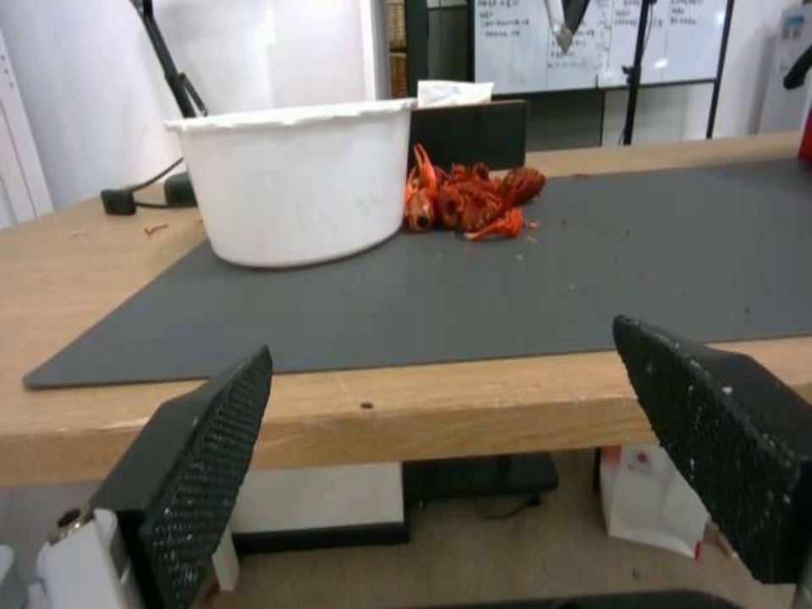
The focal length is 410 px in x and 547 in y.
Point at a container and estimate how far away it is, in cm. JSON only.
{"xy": [297, 184], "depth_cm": 30.8}
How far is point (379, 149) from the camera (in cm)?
32.1
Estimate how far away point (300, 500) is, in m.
1.091
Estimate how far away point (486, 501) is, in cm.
120.3
